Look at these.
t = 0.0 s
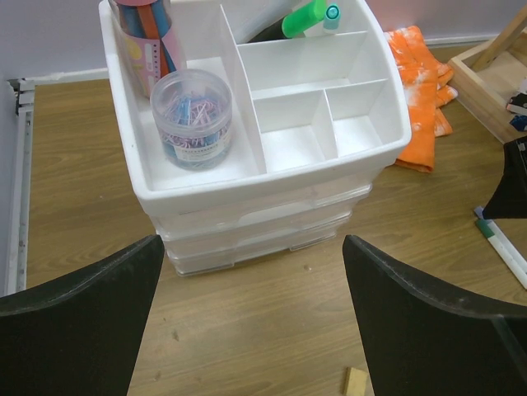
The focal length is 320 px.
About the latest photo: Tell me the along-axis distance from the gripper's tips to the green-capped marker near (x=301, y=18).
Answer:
199 mm
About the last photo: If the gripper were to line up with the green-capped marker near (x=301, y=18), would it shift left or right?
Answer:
right
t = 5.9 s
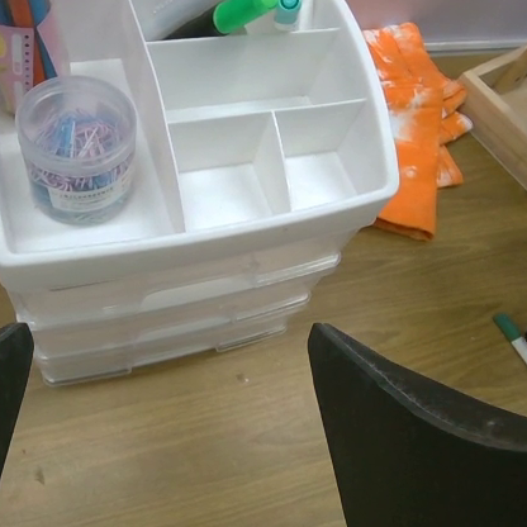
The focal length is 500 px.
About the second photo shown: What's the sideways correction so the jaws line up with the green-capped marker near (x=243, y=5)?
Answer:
36 mm right
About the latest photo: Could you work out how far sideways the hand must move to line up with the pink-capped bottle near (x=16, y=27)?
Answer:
81 mm left
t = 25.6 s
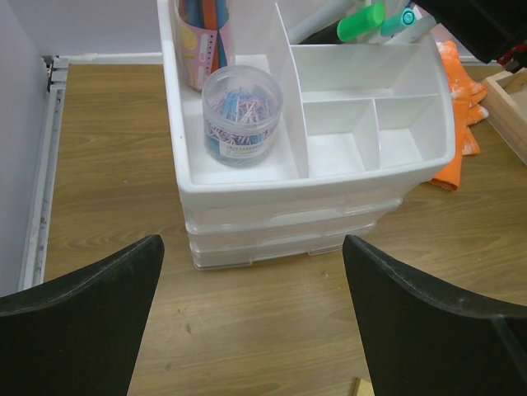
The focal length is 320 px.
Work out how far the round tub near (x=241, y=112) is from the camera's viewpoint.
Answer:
238 mm
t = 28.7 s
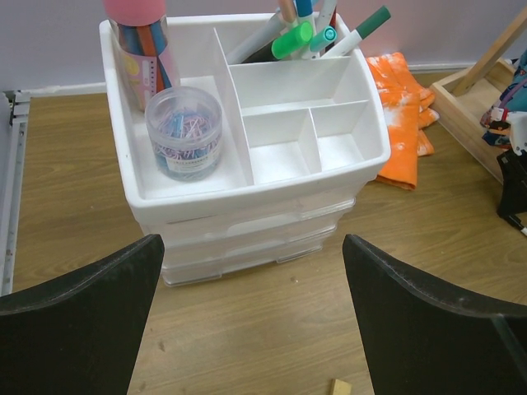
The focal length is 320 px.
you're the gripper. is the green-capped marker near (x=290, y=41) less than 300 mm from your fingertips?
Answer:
yes
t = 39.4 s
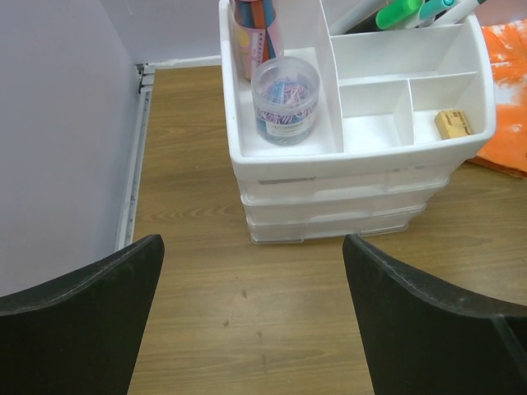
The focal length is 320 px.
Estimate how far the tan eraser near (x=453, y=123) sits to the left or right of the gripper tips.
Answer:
180 mm right
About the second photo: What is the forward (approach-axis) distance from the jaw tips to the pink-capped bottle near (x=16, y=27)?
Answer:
172 mm
